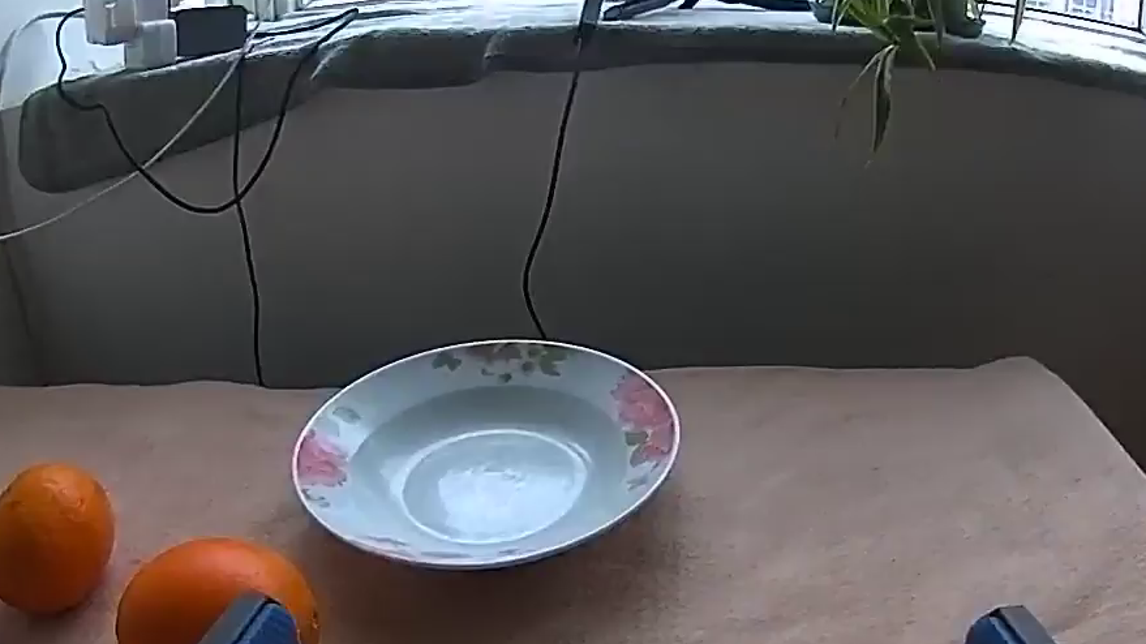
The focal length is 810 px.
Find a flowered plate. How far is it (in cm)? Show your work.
Position in the image: (471, 453)
Edge pixels: (295, 481), (677, 427)
Size in the image = √((677 − 295)² + (481 − 427)²) = 386 px
Actual size ≈ 17.4 cm
Depth = focal length × actual size / size in the image = 810 × 17.4 / 386 = 36.5 cm
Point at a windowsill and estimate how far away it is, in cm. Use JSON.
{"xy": [441, 34], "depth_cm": 50.7}
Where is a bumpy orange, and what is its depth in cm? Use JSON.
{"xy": [50, 523], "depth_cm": 26.9}
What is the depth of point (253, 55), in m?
0.505
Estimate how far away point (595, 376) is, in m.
0.414
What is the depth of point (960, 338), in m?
0.630
